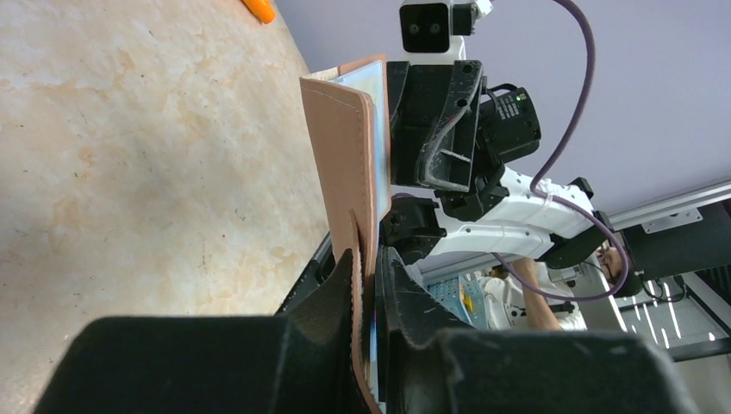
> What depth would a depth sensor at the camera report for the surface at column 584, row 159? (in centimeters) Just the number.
75.1
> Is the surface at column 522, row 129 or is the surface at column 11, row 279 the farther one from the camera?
surface at column 522, row 129
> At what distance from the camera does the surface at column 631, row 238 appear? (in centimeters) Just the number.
88.0
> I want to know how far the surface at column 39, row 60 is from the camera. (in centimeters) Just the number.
25.9
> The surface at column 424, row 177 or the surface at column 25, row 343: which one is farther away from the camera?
surface at column 424, row 177
